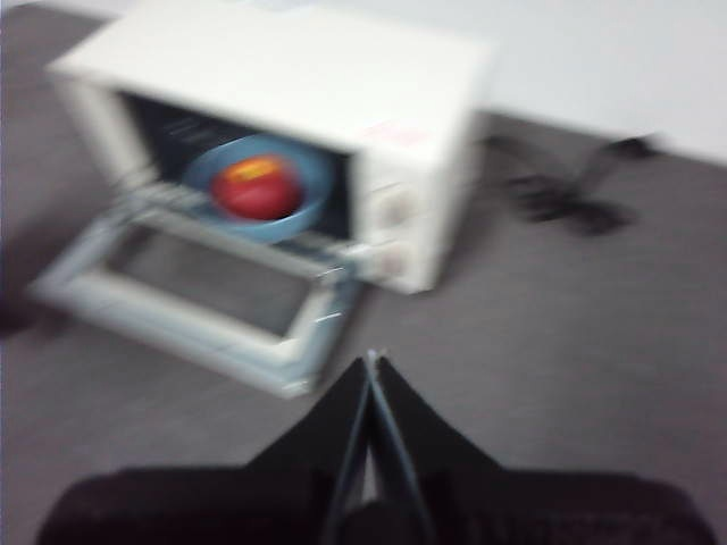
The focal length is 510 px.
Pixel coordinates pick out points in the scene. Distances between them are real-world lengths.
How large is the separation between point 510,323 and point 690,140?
415 millimetres

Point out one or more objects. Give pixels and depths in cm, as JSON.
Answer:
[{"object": "apple", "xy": [256, 187], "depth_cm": 45.5}, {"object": "oven", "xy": [340, 103], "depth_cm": 43.9}]

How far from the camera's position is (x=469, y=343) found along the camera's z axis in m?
0.54

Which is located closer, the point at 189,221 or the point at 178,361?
the point at 178,361

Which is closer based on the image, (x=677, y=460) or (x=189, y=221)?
(x=677, y=460)

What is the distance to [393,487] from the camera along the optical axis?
95 millimetres

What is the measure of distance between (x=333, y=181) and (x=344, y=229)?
0.182 feet

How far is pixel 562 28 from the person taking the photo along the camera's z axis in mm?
672

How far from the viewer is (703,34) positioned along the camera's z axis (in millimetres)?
611

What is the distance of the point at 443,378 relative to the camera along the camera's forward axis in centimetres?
51.3

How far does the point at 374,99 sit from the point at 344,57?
7.2 cm

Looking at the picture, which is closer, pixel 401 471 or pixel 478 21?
pixel 401 471

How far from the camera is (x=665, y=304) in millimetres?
576

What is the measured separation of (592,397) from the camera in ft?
1.66

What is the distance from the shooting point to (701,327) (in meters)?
0.56

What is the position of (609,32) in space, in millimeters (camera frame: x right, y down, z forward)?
(300, -303, 652)

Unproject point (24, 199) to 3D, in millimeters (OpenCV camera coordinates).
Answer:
(-434, -89, 641)

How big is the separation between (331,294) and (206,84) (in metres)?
0.23
